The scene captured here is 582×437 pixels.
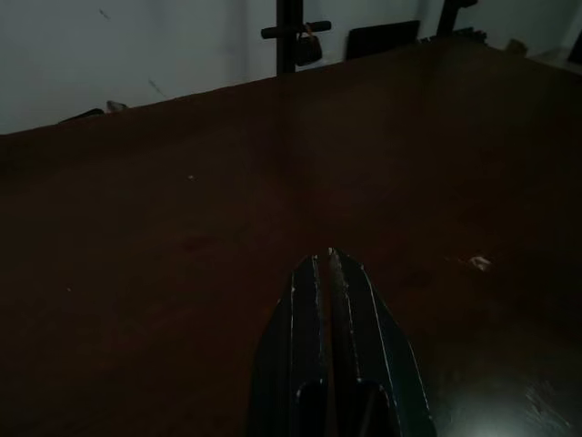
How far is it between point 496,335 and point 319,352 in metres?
0.181

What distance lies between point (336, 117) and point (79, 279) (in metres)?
0.299

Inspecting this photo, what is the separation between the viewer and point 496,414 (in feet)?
0.599

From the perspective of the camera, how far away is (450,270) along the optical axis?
245mm

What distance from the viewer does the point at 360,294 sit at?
0.277ft

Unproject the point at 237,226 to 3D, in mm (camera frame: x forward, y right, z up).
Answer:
(275, -43, -3)

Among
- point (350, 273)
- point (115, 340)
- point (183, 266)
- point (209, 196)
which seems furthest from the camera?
point (209, 196)

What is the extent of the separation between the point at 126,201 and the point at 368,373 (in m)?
0.278

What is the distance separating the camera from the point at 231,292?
0.228 m

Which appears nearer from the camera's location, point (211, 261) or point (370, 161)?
point (211, 261)

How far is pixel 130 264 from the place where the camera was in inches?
9.65

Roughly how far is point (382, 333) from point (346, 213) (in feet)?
0.708

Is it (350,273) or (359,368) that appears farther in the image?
(350,273)

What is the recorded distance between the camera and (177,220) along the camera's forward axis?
279mm

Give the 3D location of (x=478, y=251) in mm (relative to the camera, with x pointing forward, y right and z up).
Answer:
(259, 127, -20)

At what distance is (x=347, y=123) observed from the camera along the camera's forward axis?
0.407 meters

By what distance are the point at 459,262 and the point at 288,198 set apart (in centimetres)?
13.4

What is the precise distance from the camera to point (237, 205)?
0.294 metres

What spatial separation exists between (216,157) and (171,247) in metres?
0.121

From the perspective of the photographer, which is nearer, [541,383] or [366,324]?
[366,324]

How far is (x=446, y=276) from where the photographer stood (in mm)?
241

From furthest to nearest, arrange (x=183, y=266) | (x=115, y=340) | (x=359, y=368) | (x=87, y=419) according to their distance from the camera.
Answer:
(x=183, y=266)
(x=115, y=340)
(x=87, y=419)
(x=359, y=368)

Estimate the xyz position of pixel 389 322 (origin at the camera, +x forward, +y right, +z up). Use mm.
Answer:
(79, 20, -21)
